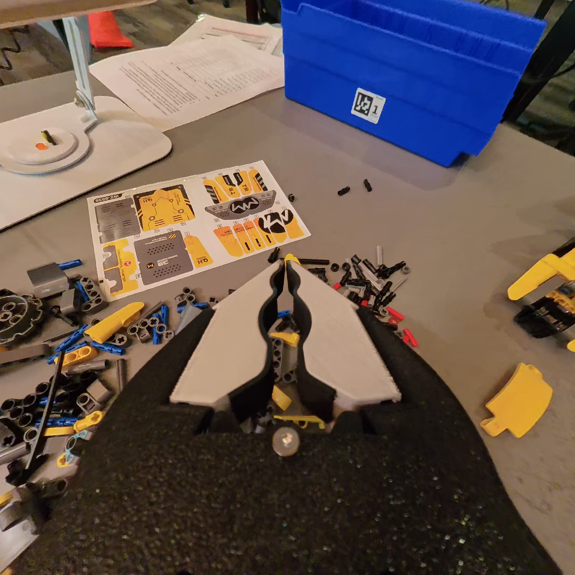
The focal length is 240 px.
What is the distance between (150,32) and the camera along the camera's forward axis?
7.199 ft

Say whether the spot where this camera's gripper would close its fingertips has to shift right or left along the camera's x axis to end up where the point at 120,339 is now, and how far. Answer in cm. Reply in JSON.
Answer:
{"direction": "left", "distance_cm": 12.1}

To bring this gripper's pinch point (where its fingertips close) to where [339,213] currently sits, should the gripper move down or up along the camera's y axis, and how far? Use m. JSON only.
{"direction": "up", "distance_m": 0.067}

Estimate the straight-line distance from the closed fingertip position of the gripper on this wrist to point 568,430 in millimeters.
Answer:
235

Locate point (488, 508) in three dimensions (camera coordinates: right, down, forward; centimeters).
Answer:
(3.8, 4.2, 4.6)

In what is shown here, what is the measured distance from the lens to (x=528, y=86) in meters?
1.08

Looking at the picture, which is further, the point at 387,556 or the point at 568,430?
the point at 568,430

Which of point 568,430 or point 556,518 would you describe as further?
point 568,430

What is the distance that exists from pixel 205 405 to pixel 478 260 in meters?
0.29

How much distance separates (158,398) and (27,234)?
0.873 ft

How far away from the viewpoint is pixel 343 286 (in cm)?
21.7

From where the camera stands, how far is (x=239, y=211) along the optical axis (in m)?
0.25

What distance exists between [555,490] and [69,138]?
20.52 inches

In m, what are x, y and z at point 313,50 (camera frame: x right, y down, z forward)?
(0.032, -0.299, 0.304)

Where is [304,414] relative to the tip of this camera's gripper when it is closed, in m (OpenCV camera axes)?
(0.012, 0.101, 0.013)

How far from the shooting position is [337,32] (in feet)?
0.90

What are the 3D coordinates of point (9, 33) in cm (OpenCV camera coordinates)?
(-229.8, -209.5, 199.1)

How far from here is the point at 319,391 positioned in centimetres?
6.9

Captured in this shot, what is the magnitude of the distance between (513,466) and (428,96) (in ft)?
1.16

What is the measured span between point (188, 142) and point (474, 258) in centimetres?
35.5

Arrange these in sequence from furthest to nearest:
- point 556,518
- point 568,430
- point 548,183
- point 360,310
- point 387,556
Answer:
point 548,183 → point 568,430 → point 556,518 → point 360,310 → point 387,556

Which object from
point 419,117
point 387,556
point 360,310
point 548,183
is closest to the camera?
point 387,556

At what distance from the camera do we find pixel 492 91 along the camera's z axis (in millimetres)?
239

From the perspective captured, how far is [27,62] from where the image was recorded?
180.1cm

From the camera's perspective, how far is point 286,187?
277 mm

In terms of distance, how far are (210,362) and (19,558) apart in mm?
162

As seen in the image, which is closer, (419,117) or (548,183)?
(419,117)
